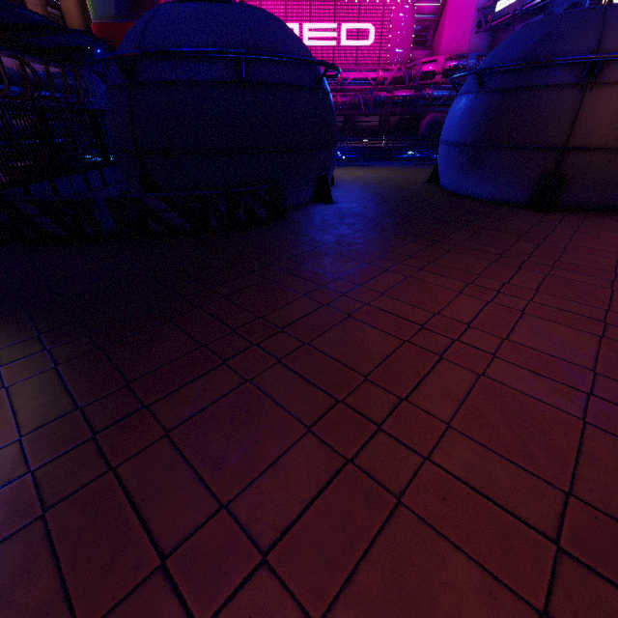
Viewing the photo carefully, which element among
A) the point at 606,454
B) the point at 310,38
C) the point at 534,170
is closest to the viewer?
the point at 606,454

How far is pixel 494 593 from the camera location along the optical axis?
5.84 feet

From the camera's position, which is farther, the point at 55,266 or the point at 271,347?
the point at 55,266

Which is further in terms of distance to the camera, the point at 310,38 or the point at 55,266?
the point at 310,38

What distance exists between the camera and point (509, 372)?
336 centimetres

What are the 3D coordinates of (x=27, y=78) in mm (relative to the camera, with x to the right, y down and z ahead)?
(-15514, -12694, 17031)

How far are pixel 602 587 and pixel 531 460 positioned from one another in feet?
2.62

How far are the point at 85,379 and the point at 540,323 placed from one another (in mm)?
5594

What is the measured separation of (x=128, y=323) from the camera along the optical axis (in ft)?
13.9

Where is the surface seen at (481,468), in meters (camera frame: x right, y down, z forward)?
(1.35, 1.25, 2.42)

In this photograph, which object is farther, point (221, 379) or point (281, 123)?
point (281, 123)

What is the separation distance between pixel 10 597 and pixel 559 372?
4.81 metres

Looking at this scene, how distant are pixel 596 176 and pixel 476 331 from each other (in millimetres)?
8720

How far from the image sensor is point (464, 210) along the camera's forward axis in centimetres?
955

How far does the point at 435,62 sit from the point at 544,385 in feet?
136

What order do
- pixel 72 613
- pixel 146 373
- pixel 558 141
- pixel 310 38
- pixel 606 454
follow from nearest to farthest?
pixel 72 613 < pixel 606 454 < pixel 146 373 < pixel 558 141 < pixel 310 38

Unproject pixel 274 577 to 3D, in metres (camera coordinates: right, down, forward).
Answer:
(-0.20, 1.61, 1.85)

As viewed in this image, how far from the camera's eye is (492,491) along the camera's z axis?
2277mm

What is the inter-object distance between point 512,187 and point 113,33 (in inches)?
2311

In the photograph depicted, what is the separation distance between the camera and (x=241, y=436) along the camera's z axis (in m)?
2.68

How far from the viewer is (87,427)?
277 cm

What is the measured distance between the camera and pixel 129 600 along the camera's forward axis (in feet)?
5.78

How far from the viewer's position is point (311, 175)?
9609 millimetres
